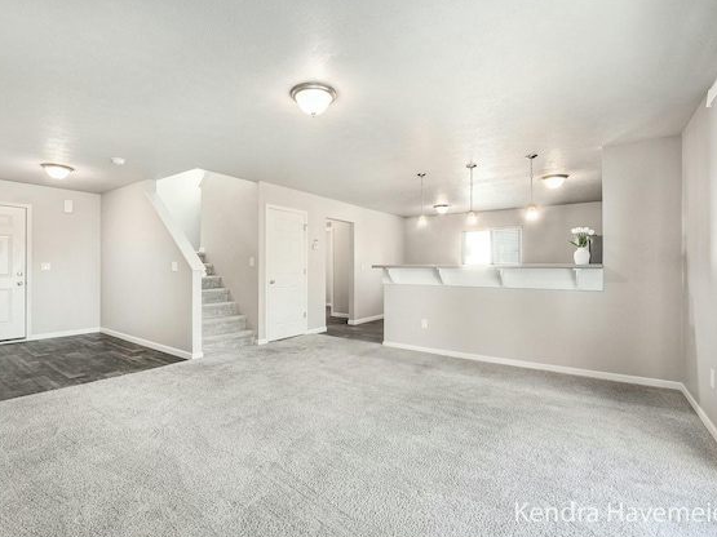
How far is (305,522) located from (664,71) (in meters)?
3.38

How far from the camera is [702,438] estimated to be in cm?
266

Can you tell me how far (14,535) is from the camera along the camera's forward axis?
4.99ft

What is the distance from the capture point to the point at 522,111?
10.3 ft

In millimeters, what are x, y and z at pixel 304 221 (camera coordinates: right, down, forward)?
(-912, -781, 6161)

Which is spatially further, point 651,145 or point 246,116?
point 651,145

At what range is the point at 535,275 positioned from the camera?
4424mm

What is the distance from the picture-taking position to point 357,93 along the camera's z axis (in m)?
2.75

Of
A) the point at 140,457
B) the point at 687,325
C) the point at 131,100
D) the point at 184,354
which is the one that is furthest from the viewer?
the point at 184,354

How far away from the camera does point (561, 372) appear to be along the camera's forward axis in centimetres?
423

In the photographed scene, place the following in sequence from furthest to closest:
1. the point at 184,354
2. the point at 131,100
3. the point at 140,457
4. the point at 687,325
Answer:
the point at 184,354
the point at 687,325
the point at 131,100
the point at 140,457

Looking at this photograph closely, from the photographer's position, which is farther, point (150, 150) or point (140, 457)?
point (150, 150)

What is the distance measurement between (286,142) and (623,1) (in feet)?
9.10

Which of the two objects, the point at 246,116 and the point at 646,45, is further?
the point at 246,116

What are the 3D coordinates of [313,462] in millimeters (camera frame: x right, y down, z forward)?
(-270, 1138, 2178)

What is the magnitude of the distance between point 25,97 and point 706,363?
5.51m

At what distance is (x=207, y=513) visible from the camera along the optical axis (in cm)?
170

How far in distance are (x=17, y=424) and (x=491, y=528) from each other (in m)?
3.21

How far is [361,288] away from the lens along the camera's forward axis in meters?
7.86

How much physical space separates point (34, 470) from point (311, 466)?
61.6 inches

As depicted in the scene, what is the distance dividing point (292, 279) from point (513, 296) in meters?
3.20

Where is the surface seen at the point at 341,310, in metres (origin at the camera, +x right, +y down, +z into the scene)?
(-0.41, 0.98, 8.76)

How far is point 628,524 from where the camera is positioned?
1742 mm
